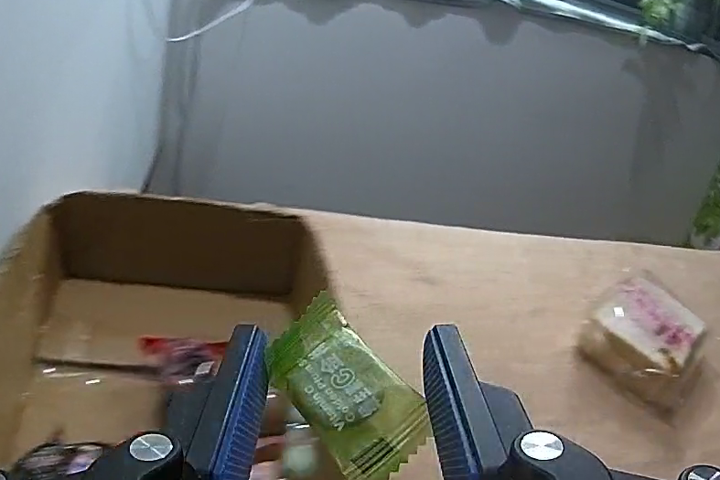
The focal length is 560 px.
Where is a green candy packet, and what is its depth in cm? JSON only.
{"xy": [349, 398], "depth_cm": 11.1}
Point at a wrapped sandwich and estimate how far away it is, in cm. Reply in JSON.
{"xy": [641, 343], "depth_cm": 32.8}
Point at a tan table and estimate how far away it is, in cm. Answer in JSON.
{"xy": [495, 283], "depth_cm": 43.3}
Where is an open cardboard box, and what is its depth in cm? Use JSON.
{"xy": [175, 247], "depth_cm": 33.7}
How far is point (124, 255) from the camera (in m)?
0.33
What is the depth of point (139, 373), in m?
0.28
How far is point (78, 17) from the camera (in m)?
0.35
